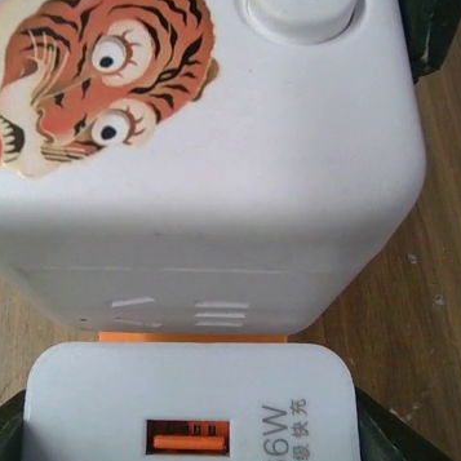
Suppose the tiger-sticker gadget and the plug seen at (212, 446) swapped positions. From the camera's view, which side of the tiger-sticker gadget would the plug sit on, left or right?
Options: left | right
left
To hold on to the tiger-sticker gadget with a single half-width crop, which side should I cut away, left or right?
Options: right | left
right
